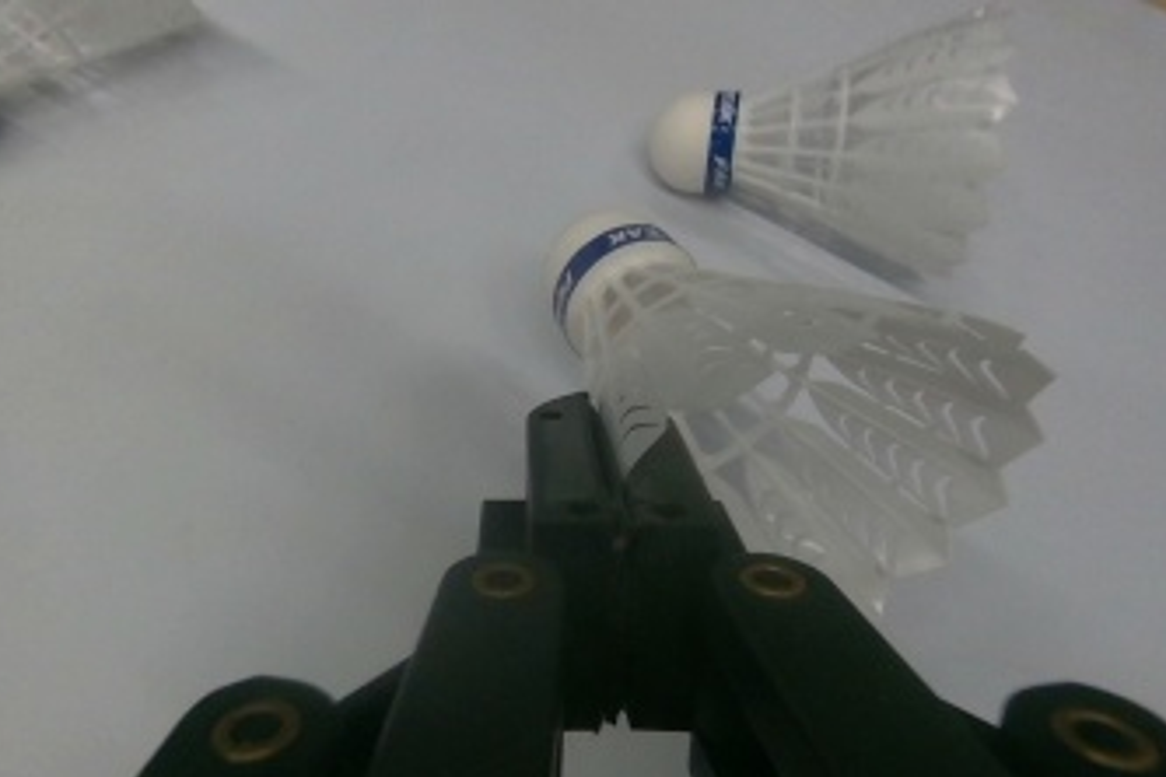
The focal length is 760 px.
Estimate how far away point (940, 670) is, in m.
0.16
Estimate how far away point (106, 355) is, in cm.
17.3
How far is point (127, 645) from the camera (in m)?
0.15
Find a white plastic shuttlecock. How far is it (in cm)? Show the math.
Position in the image: (842, 393)
Edge pixels: (585, 362), (998, 483)
Size in the image = √((998 − 585)² + (483 − 362)²) = 430 px
Physical size ≈ 7.0 cm
Depth = focal length × physical size ÷ size in the image = 760 × 7.0 ÷ 430 = 12.4 cm
